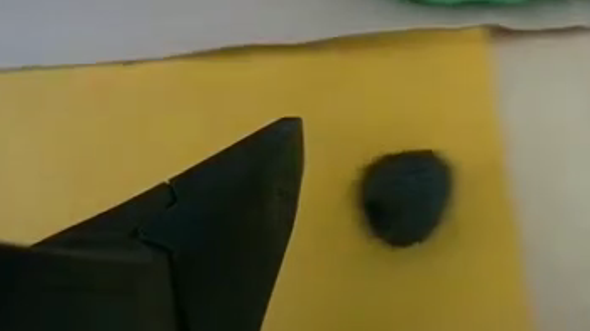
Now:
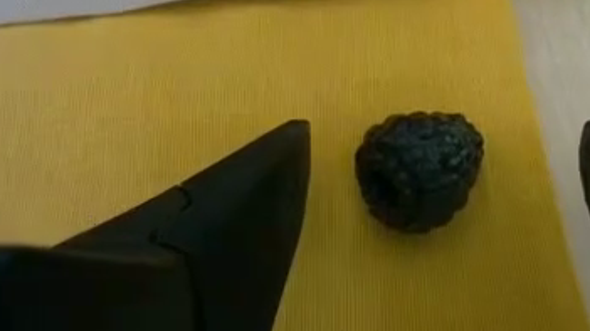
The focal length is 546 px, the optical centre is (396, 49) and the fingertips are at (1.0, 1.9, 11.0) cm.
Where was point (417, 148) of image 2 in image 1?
[403, 179]
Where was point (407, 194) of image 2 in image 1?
[392, 216]
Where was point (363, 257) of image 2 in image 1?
[354, 269]
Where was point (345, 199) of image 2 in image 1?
[339, 222]
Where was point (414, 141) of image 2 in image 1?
[401, 174]
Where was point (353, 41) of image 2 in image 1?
[355, 86]
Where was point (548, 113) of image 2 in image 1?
[515, 150]
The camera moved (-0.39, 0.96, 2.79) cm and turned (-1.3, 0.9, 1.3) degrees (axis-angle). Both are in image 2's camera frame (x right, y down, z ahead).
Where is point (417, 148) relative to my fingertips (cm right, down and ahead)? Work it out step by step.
In image 1: (403, 179)
Lens distortion: small
Corrected for the turn = (403, 179) rotated by (1.3, -0.9, -1.3) degrees = (397, 166)
Parallax in x = 397 - 417 = -20 px
Pixels from centre = 397 - 396 = 1 px
Depth = (focal length * move right - pixels from centre * move ahead) / parallax = (546 * (-0.39) - 1 * 2.79) / (-20) = (-212.94 - 2.79) / (-20) = -215.73 / (-20) = 10.8 cm
Right of the camera = (x - centre x) * depth / focal length = (417 - 396) * 10.8 / 546 = 0.4 cm
Down from the camera = (y - centre y) * depth / focal length = (148 - 49) * 10.8 / 546 = 2.0 cm
From the fingertips = (right, down, depth) - fingertips = (0.4, 2.0, 10.8) - (1.0, 1.9, 11.0) = (-0.6, 0.1, -0.2) cm
Is that point where the fingertips would close? yes
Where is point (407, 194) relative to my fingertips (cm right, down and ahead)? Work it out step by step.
In image 1: (392, 216)
Lens distortion: small
Corrected for the turn = (392, 216) rotated by (1.3, -0.9, -1.3) degrees = (387, 203)
Parallax in x = 387 - 407 = -20 px
Pixels from centre = 387 - 396 = -9 px
Depth = (focal length * move right - pixels from centre * move ahead) / parallax = (546 * (-0.39) - (-9) * 2.79) / (-20) = (-212.94 - (-25.11)) / (-20) = -187.83 / (-20) = 9.4 cm
Right of the camera = (x - centre x) * depth / focal length = (407 - 396) * 9.4 / 546 = 0.2 cm
Down from the camera = (y - centre y) * depth / focal length = (194 - 49) * 9.4 / 546 = 2.5 cm
From the fingertips = (right, down, depth) - fingertips = (0.2, 2.5, 9.4) - (1.0, 1.9, 11.0) = (-0.8, 0.6, -1.6) cm
Is that point where the fingertips would close? yes
